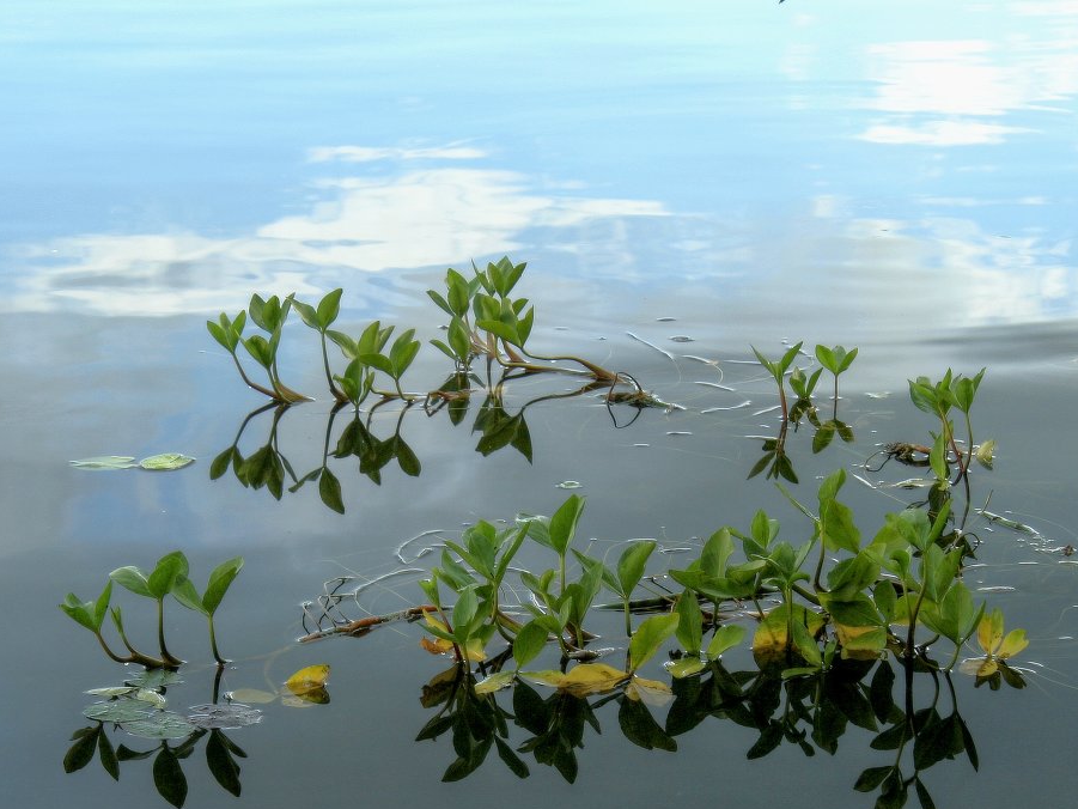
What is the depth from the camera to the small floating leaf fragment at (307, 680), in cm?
387.9
